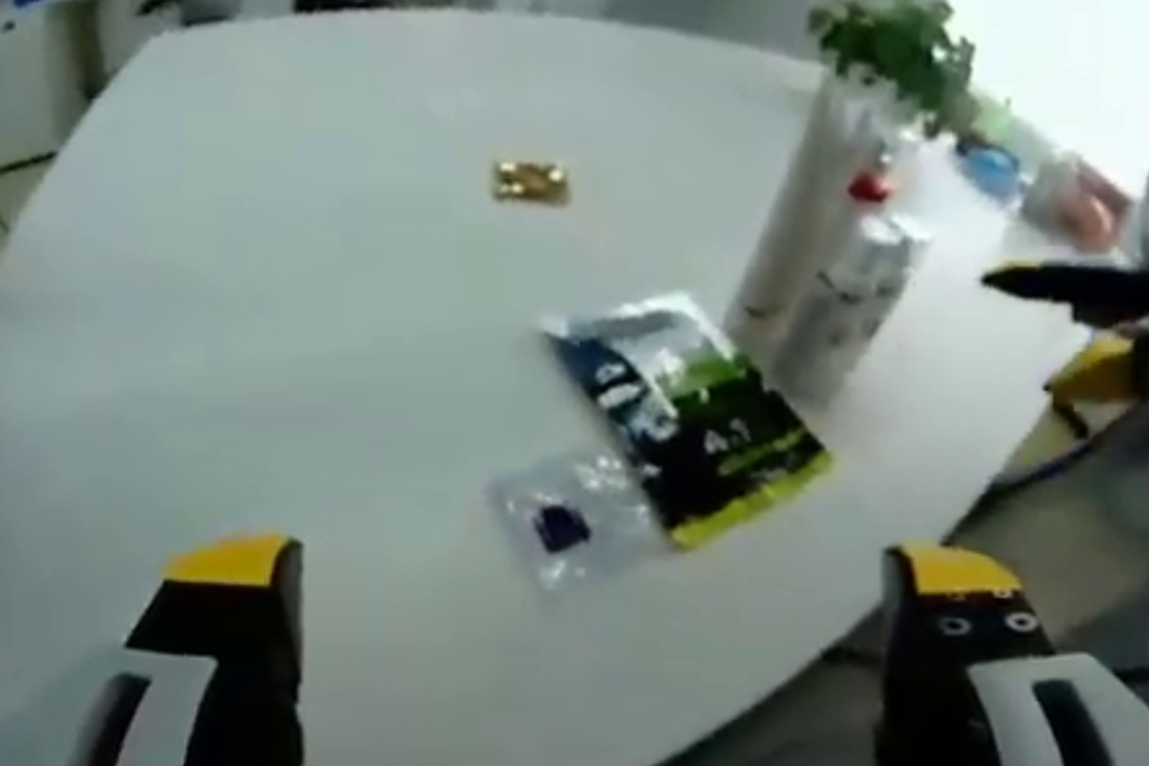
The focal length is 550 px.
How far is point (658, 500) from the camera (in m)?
0.26
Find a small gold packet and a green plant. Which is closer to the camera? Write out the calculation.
Small gold packet: pixel (516, 179), depth ≈ 47.9 cm
Green plant: pixel (901, 42), depth ≈ 82.9 cm
Compare the depths: 47.9 < 82.9
Answer: small gold packet
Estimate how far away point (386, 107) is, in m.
0.56
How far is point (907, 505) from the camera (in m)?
0.28
